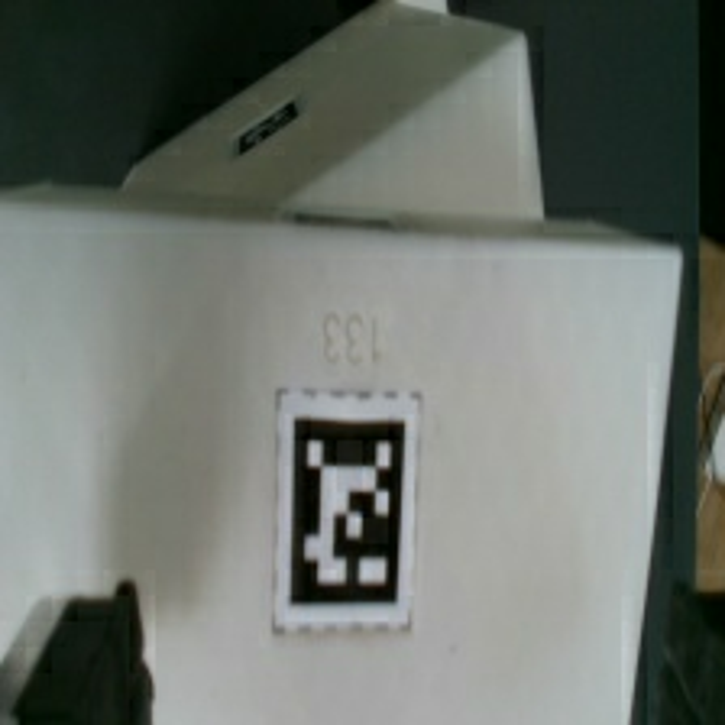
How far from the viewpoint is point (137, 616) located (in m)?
0.09

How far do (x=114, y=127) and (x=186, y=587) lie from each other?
17.3cm

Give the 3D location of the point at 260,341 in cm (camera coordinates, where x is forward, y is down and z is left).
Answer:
(8.8, -0.1, 1.8)

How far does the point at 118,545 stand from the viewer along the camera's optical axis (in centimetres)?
8.8

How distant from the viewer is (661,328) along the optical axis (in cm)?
9.9

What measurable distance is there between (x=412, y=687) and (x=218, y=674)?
0.04 metres

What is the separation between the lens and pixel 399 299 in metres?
0.09

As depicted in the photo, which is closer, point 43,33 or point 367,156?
point 367,156

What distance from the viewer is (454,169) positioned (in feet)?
0.40

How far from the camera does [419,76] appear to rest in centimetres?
13.7

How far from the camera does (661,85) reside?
28.3cm

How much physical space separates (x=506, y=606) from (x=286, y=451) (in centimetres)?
4.8

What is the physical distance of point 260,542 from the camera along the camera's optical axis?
93 mm

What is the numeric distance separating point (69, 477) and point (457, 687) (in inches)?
2.96

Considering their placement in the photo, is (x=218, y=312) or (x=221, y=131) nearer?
(x=218, y=312)

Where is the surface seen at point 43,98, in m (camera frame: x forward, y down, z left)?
(0.216, -0.061, 0.137)

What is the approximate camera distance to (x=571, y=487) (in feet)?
0.33

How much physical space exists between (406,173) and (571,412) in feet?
0.16

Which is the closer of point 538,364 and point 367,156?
point 538,364

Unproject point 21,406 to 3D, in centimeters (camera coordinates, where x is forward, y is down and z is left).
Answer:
(8.3, 0.5, 5.6)

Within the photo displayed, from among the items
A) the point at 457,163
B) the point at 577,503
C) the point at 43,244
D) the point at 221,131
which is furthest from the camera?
the point at 221,131

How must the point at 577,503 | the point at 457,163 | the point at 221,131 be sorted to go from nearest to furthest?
the point at 577,503 < the point at 457,163 < the point at 221,131

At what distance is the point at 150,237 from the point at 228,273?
0.49 inches
